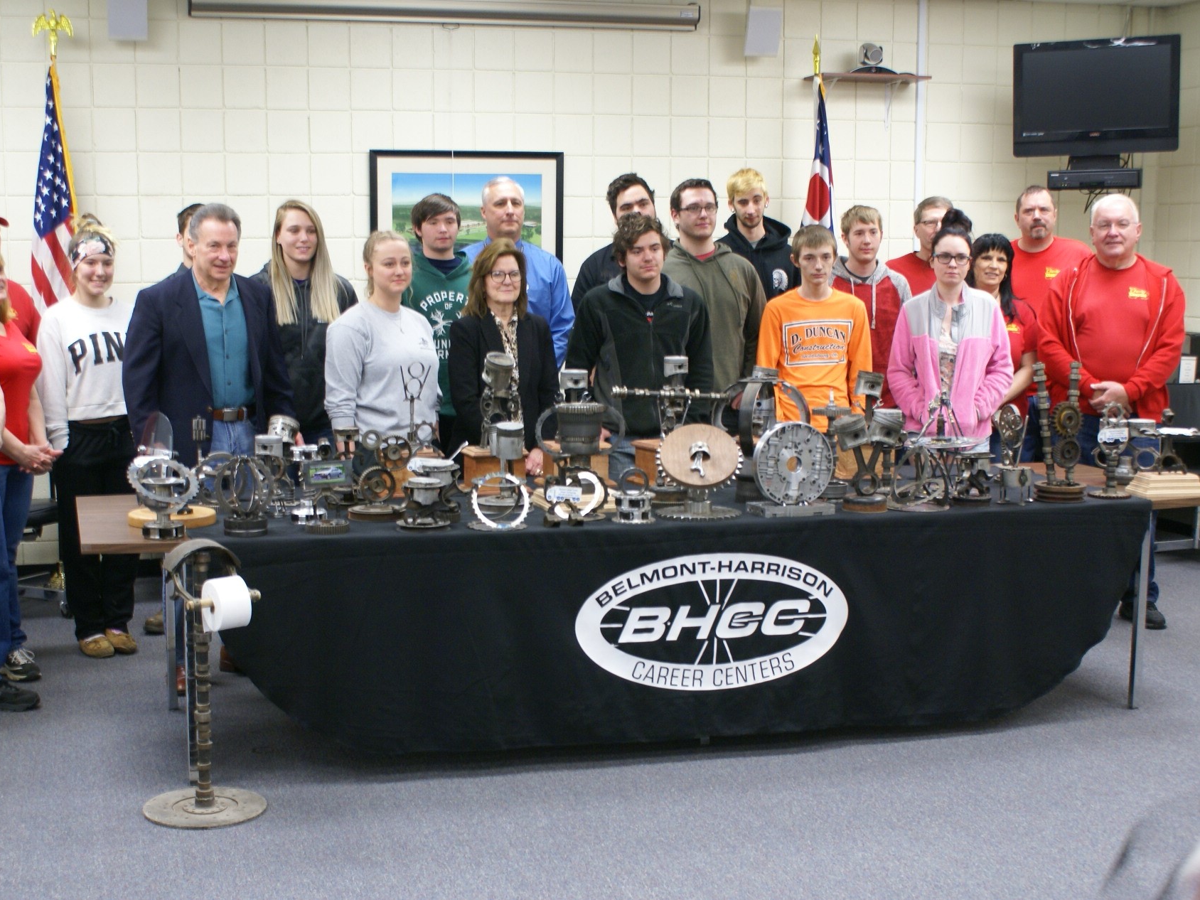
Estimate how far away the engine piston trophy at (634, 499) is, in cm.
496.1
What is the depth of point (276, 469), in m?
5.17
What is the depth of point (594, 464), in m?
5.52
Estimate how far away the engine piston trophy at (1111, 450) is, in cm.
534.0
